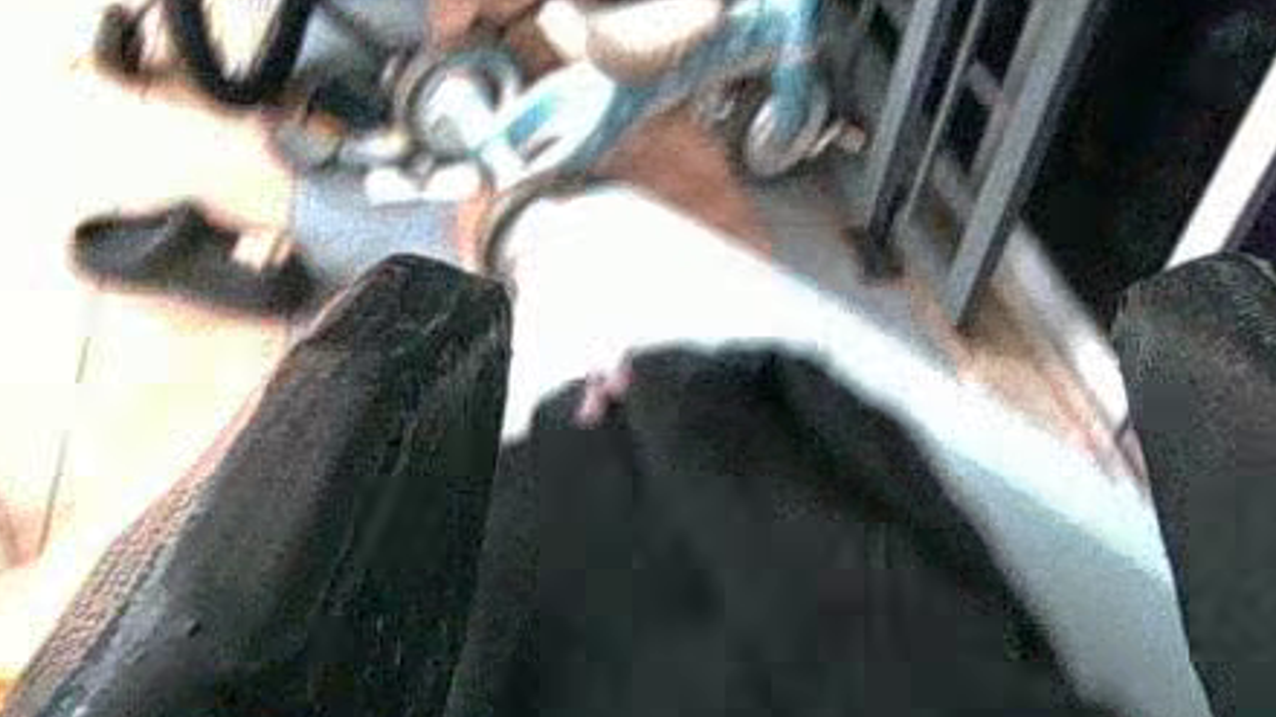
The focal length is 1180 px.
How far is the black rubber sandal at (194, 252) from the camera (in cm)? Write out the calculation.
True size ≈ 23.0 cm
Edge pixels: (75, 226), (307, 277)
Apparent size = √((307 - 75)² + (277 - 226)²) = 238 px
Distance from the camera = focal length · true size / apparent size = 1180 · 23.0 / 238 = 114.0 cm
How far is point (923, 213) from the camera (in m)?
1.290
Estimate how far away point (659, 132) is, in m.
1.365
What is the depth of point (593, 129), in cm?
116.8
